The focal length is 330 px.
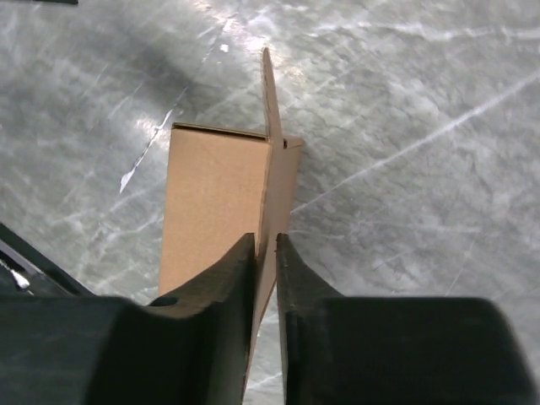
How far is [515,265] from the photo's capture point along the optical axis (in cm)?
26.0

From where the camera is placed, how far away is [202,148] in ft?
0.557

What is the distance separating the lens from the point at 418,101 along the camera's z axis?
0.247 m

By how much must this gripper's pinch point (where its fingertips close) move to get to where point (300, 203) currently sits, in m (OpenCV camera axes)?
(0.025, -0.016, 0.124)

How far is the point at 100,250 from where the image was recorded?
30.6cm

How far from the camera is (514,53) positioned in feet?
0.765

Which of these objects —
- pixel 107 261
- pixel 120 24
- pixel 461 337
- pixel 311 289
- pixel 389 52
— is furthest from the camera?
pixel 107 261

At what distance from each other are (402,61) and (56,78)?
0.934ft

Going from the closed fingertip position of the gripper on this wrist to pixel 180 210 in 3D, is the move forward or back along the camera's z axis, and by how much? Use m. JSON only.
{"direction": "forward", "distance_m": 0.030}

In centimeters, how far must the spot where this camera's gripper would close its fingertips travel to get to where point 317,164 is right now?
13.1

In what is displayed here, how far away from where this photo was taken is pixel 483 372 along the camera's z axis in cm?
2.9

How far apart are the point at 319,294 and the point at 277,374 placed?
0.867 ft

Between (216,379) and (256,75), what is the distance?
23.4cm

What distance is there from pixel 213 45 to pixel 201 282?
224 millimetres

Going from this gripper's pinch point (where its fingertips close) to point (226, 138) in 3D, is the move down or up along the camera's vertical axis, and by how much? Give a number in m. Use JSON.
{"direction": "up", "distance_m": 0.049}

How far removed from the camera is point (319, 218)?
0.273 meters

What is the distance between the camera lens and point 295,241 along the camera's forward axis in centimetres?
27.9

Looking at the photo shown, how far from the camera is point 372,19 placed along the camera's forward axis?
0.790ft

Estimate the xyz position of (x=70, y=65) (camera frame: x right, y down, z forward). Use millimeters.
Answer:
(-174, -114, 278)

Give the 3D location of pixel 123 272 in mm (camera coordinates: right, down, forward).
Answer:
(-142, 67, 307)

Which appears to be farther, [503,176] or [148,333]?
[503,176]

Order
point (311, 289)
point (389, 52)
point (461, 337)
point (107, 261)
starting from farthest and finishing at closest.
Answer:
point (107, 261), point (389, 52), point (311, 289), point (461, 337)

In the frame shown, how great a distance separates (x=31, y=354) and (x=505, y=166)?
0.295 metres

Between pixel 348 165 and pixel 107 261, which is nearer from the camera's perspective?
pixel 348 165

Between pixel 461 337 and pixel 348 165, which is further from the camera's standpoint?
pixel 348 165

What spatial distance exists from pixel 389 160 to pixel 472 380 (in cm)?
24.4

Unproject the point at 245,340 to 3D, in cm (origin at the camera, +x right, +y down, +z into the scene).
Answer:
(-1.0, 4.7, 11.1)
